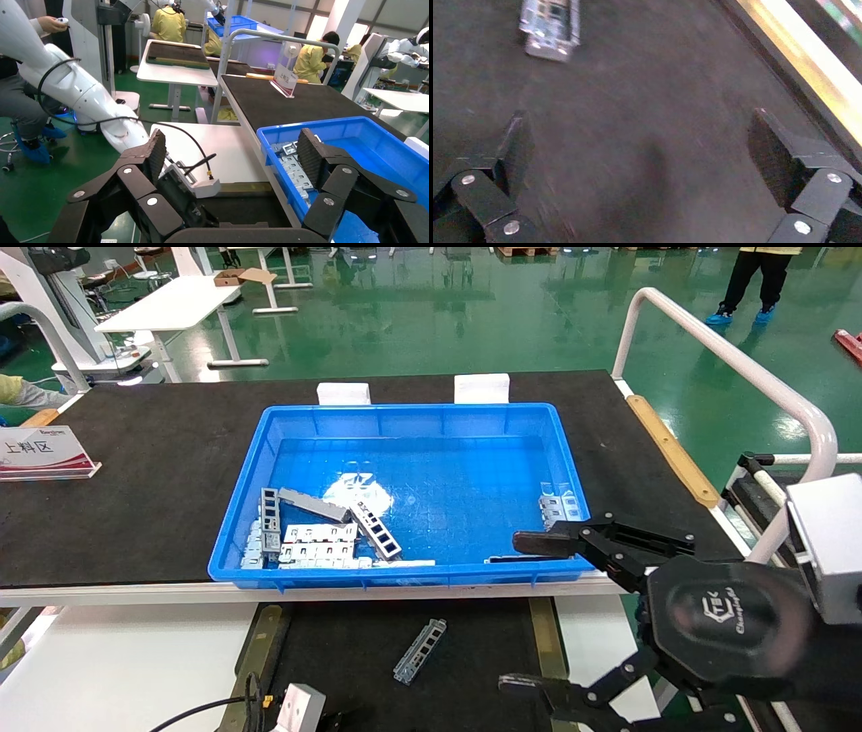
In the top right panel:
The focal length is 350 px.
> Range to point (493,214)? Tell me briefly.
The distance from the camera to point (493,214) is 9.0 centimeters.
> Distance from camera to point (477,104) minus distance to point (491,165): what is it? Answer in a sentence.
The offset in depth of point (477,104) relative to point (491,165) is 7.9 centimeters.
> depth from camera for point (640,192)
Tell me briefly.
Along the camera's viewing axis, point (640,192) is 22.0 centimeters out.
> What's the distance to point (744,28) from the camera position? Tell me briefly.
The camera is separated from point (744,28) by 35.7 centimeters.
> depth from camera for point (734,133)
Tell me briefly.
Point (734,133) lies at roughly 28.2 centimeters from the camera.
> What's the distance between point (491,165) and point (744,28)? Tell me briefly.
The straight-line distance between point (491,165) and point (744,28) is 30.6 centimeters.
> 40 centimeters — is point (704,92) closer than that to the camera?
yes
